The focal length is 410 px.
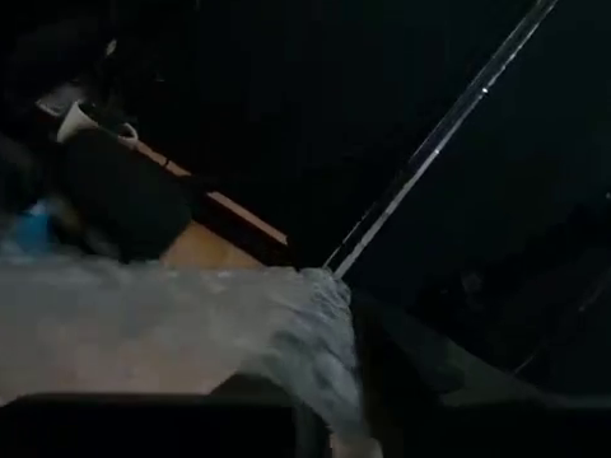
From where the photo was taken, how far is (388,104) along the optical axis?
43.48 inches

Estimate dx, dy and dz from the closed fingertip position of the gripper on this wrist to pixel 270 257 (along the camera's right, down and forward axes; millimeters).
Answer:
(-64, 24, 523)

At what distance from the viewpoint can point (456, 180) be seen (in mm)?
1204

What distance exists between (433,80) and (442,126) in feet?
0.41

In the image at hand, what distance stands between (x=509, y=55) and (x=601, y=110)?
348mm

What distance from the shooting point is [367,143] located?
1128mm

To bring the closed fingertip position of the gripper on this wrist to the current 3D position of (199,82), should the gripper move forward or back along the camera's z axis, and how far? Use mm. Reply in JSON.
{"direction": "forward", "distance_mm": 900}

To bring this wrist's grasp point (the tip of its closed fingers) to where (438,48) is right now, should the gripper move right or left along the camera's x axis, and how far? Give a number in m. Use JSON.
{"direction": "right", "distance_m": 0.338}

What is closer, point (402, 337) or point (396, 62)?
point (402, 337)

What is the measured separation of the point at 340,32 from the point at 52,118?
2.396ft

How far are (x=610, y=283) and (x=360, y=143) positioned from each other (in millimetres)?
1007

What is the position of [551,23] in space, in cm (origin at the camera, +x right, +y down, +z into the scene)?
(66.4, -55.4, 110.5)

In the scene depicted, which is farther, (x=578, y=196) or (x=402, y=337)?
(x=578, y=196)

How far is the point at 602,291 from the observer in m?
1.39

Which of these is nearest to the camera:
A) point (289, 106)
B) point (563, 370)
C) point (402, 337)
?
point (402, 337)

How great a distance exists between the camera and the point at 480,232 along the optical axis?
1.26 meters

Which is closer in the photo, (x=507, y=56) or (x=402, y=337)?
(x=402, y=337)

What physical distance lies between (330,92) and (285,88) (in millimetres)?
116

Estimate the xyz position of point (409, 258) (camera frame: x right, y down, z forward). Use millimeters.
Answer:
(316, 92, 1258)

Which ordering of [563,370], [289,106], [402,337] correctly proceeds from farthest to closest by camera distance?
[563,370] > [289,106] > [402,337]

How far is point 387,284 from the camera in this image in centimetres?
127.5

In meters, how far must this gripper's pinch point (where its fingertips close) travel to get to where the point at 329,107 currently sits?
1.03

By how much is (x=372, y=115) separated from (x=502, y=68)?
37.8cm

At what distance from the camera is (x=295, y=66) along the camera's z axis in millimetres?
1030

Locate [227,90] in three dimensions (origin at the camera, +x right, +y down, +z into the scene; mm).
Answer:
(-195, -343, 1024)

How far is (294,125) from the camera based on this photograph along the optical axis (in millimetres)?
1079

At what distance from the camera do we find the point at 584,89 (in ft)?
3.85
